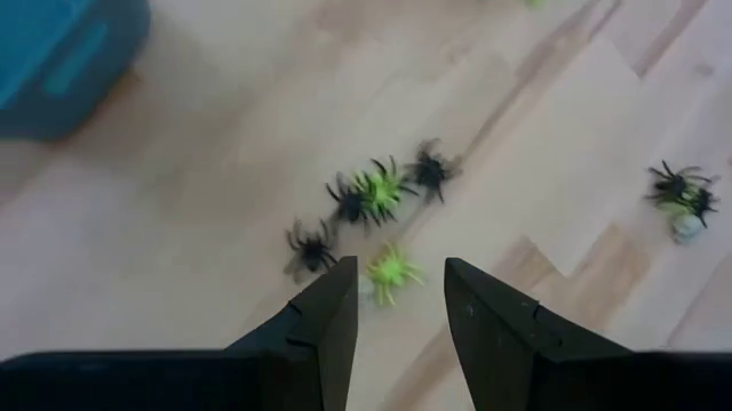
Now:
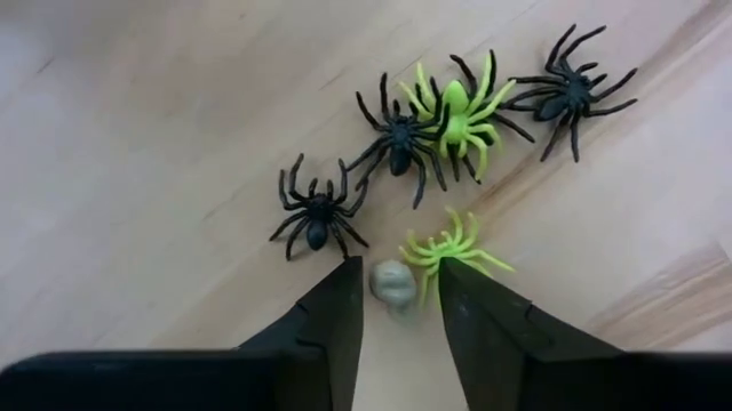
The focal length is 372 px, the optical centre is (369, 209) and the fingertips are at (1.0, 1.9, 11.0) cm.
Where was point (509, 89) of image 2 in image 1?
[403, 171]
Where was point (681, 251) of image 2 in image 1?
[508, 244]
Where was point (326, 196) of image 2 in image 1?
[316, 240]
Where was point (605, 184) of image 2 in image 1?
[462, 215]
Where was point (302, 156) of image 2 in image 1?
[299, 220]
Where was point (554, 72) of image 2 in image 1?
[422, 160]
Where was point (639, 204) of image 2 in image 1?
[480, 222]
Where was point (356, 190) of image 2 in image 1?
[332, 234]
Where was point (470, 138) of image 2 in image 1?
[388, 199]
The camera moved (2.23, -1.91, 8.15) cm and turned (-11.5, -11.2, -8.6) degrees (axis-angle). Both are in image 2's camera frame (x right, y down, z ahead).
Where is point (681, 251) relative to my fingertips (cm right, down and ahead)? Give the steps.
Same point in image 1: (508, 244)
Lens distortion: small
Without the rotation = (508, 244) rotated by (11.5, 11.2, 8.6) degrees = (596, 197)
Parallax in x = 596 - 681 = -85 px
Pixels from centre = 596 - 369 = 227 px
Depth = (focal length · move right - pixels from centre · move ahead) / parallax = (372 · 2.23 - 227 · 8.15) / (-85) = (829.56 - 1850.05) / (-85) = -1020.49 / (-85) = 12.0 cm
Right of the camera = (x - centre x) · depth / focal length = (681 - 369) · 12.0 / 372 = 10.1 cm
Down from the camera = (y - centre y) · depth / focal length = (251 - 209) · 12.0 / 372 = 1.4 cm
Offset = (right, down, depth) - fingertips = (10.1, 1.4, 12.0) - (1.0, 1.9, 11.0) = (9.1, -0.5, 1.0) cm
If I closed now, would that point be between the fingertips? no
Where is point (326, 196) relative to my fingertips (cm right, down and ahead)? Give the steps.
Same point in image 1: (316, 240)
Lens distortion: small
Without the rotation = (316, 240) rotated by (11.5, 11.2, 8.6) degrees = (391, 162)
Parallax in x = 391 - 326 = 65 px
Pixels from centre = 391 - 369 = 22 px
Depth = (focal length · move right - pixels from centre · move ahead) / parallax = (372 · 2.23 - 22 · 8.15) / 65 = (829.56 - 179.3) / 65 = 650.26 / 65 = 10.0 cm
Right of the camera = (x - centre x) · depth / focal length = (326 - 369) · 10.0 / 372 = -1.2 cm
Down from the camera = (y - centre y) · depth / focal length = (196 - 209) · 10.0 / 372 = -0.3 cm
Offset = (right, down, depth) - fingertips = (-1.2, -0.3, 10.0) - (1.0, 1.9, 11.0) = (-2.2, -2.2, -1.0) cm
If I closed now, would that point be between the fingertips? no
